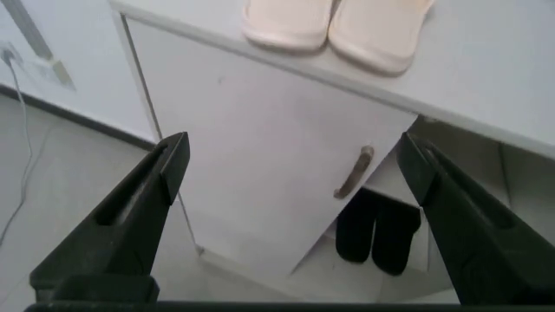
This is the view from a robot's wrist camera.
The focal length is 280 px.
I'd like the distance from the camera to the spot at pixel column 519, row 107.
22.1 cm
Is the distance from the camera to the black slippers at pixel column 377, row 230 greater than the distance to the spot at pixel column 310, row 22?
yes
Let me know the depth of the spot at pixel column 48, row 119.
108.5 cm
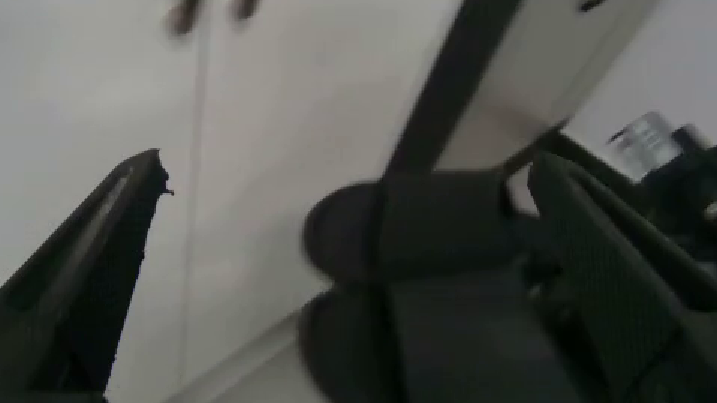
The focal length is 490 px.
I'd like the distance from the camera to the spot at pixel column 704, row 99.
118.0 cm
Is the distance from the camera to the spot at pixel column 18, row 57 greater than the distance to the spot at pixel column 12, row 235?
no
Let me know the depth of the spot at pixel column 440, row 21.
48.4 cm
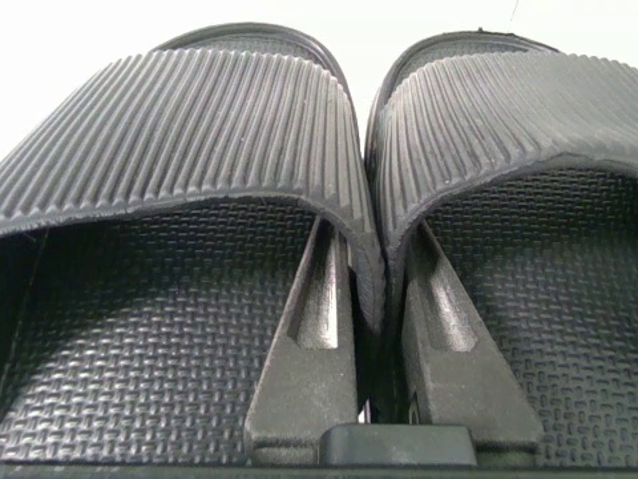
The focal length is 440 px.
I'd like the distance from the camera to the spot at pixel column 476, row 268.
10.1 cm
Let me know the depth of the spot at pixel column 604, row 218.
10.7 cm
